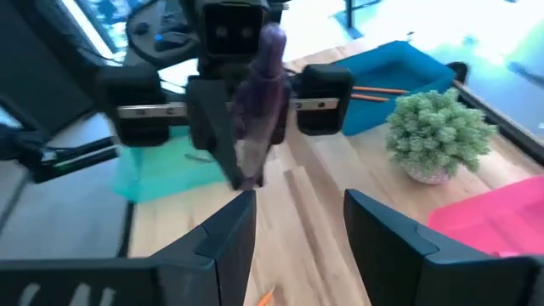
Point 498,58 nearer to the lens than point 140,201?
nope
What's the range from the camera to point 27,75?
7.2ft
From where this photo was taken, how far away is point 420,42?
7.5ft
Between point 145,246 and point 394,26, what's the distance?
9.0ft
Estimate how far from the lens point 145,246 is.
1.6ft
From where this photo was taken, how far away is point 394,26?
8.2ft
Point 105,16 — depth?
9.8ft
